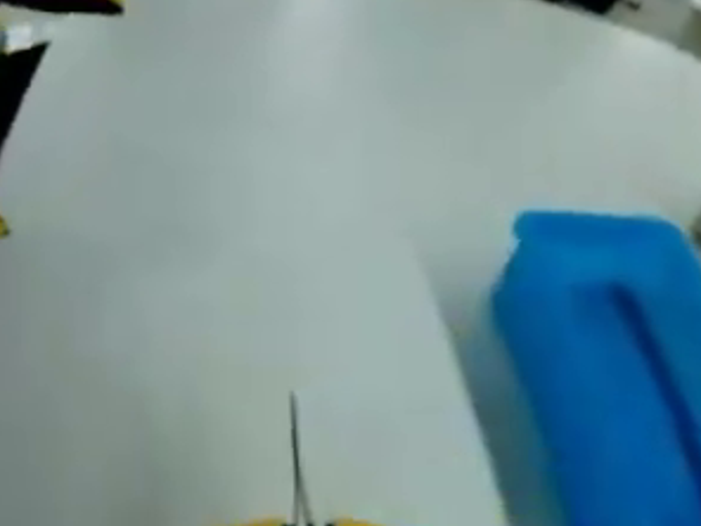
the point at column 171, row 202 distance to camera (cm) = 25.6
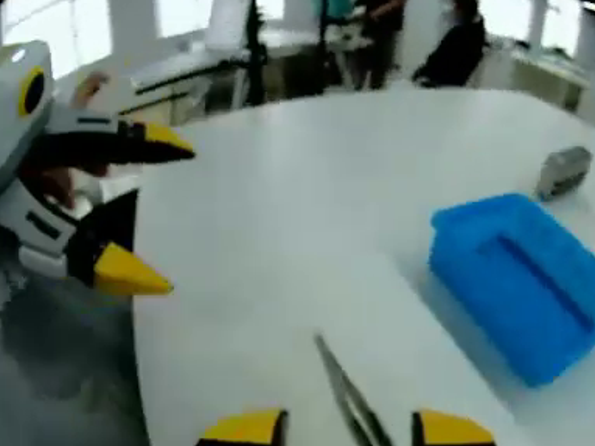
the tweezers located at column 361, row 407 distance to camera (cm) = 18.8
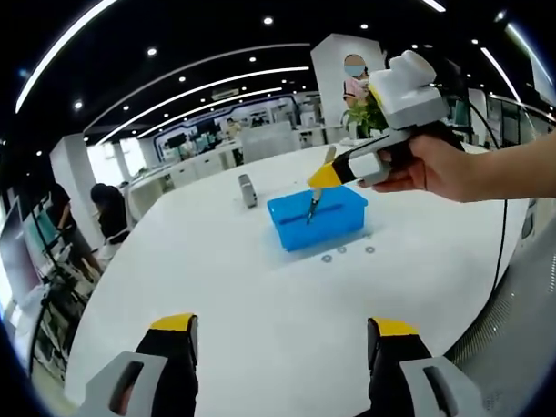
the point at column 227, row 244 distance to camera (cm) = 39.3
